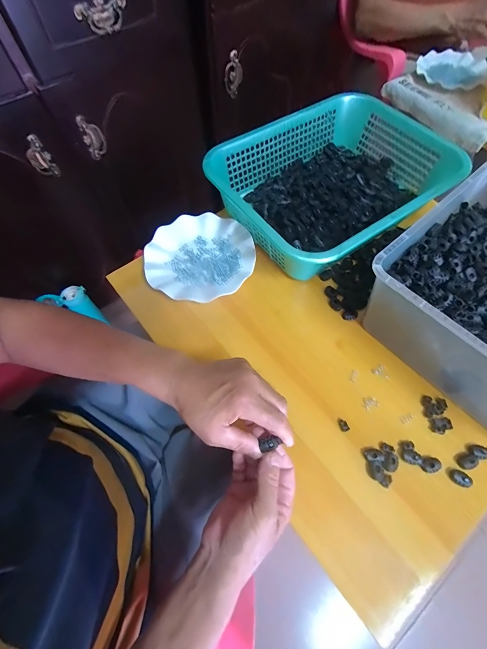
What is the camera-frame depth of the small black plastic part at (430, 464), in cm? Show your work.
Edges: (419, 465), (441, 465)
Actual size parallel to the image plane ≈ 2.7 cm
Apparent size = 441 - 419 = 22 px
Focal length ≈ 300 px
Distance = focal length × actual size / apparent size = 300 × 2.7 / 22 = 36.8 cm
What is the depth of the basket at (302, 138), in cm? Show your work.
Edges: (254, 243), (432, 132)
Actual size parallel to the image plane ≈ 37.4 cm
Apparent size = √((432 - 254)² + (243 - 132)²) = 210 px
Distance = focal length × actual size / apparent size = 300 × 37.4 / 210 = 53.4 cm
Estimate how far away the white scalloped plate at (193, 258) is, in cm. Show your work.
Edges: (143, 258), (256, 258)
Actual size parallel to the image plane ≈ 19.5 cm
Apparent size = 256 - 143 = 113 px
Distance = focal length × actual size / apparent size = 300 × 19.5 / 113 = 51.8 cm
